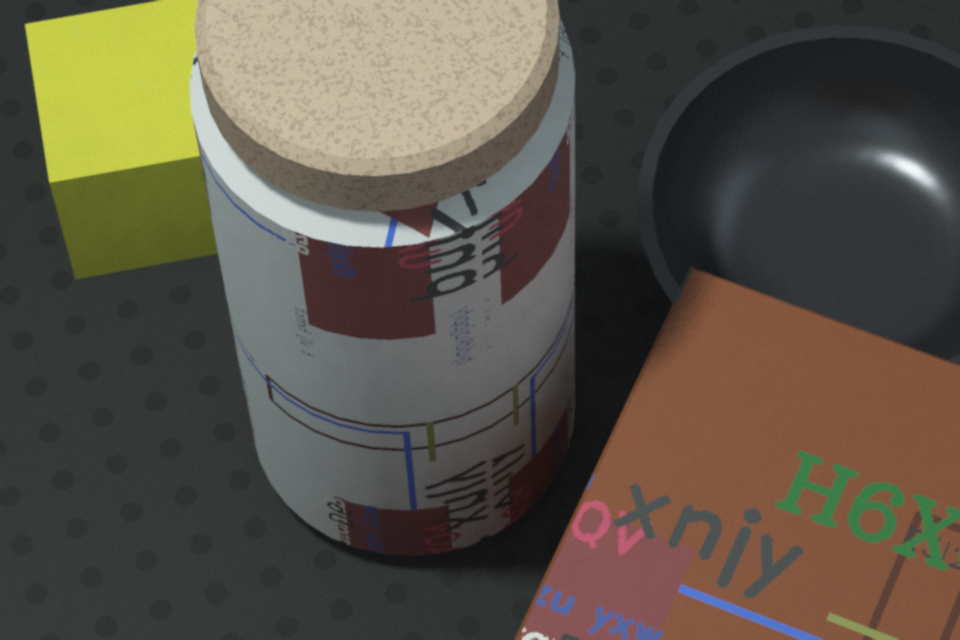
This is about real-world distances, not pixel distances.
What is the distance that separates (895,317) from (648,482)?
0.106m

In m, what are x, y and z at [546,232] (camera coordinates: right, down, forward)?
(0.011, -0.015, 0.555)

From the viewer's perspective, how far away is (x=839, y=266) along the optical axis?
2.185 feet

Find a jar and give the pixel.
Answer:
(396,254)

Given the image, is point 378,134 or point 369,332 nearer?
point 378,134

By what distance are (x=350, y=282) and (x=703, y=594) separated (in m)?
0.084

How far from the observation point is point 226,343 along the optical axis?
2.183ft

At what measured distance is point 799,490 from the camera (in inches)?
22.54

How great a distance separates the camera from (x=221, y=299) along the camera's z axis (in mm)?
670

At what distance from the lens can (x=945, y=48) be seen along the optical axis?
2.181 feet

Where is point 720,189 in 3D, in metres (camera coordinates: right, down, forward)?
(0.050, -0.027, 0.672)

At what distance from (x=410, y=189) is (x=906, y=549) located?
0.115 metres

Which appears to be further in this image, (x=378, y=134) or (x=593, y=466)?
(x=593, y=466)

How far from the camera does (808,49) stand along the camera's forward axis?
0.669 m

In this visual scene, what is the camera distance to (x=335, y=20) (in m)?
0.527

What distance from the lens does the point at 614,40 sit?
69.9 centimetres

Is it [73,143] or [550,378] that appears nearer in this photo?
[550,378]

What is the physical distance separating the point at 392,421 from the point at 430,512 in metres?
0.039
